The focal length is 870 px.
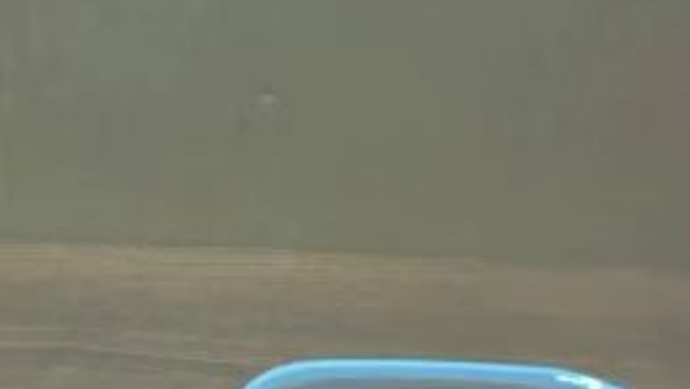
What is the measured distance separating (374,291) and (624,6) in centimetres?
23.1

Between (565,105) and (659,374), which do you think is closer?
(659,374)

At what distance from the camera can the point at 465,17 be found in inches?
23.07

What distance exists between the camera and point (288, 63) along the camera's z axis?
0.584 meters

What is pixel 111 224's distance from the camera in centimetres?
61.1

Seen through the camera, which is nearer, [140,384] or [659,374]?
[140,384]

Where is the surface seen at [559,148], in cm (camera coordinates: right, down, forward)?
(13.7, -2.9, 62.3)

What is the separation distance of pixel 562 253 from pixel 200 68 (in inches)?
11.13

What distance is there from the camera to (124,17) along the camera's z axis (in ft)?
1.849

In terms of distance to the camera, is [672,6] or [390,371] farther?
[672,6]

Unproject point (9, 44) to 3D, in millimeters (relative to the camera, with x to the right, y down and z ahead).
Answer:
(-223, -102, 560)

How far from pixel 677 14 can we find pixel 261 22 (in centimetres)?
25.4

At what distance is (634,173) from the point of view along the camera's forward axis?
0.634 metres

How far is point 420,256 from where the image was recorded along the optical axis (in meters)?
0.640

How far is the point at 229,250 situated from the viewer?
0.618 metres

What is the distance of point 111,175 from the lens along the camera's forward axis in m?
0.599

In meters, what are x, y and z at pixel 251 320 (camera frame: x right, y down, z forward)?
(-0.057, 0.076, 0.527)

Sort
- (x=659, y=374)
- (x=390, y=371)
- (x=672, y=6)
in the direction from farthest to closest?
(x=672, y=6), (x=659, y=374), (x=390, y=371)

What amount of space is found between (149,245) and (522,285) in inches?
10.02

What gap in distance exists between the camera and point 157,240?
618 mm

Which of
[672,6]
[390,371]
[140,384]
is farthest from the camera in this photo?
[672,6]

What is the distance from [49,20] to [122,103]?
0.072 metres

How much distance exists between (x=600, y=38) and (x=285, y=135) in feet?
0.667
